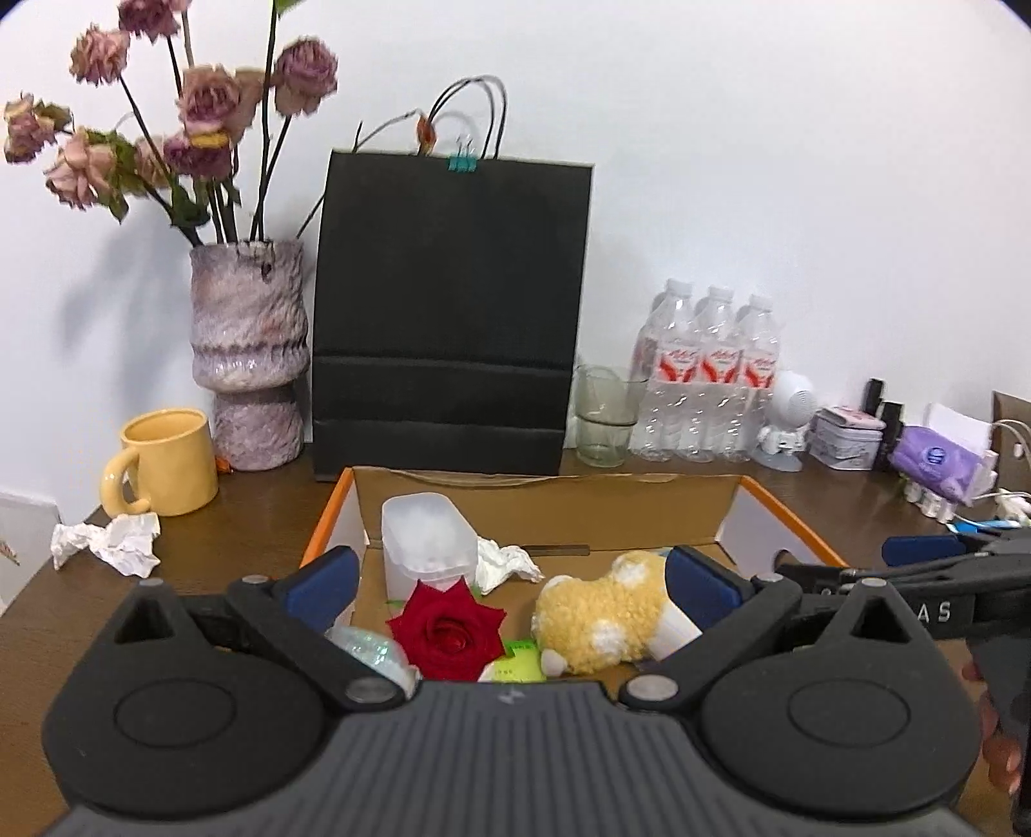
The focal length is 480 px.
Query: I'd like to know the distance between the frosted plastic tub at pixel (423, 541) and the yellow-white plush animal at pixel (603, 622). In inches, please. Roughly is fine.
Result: 4 in
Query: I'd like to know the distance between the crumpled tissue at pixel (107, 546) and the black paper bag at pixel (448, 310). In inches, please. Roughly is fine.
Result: 15 in
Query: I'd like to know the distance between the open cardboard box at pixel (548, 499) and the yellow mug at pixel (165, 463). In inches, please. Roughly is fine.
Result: 13 in
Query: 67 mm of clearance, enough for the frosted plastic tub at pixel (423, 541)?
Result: Yes
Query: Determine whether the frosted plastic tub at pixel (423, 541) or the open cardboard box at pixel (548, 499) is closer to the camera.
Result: The frosted plastic tub
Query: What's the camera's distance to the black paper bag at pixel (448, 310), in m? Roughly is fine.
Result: 0.44 m
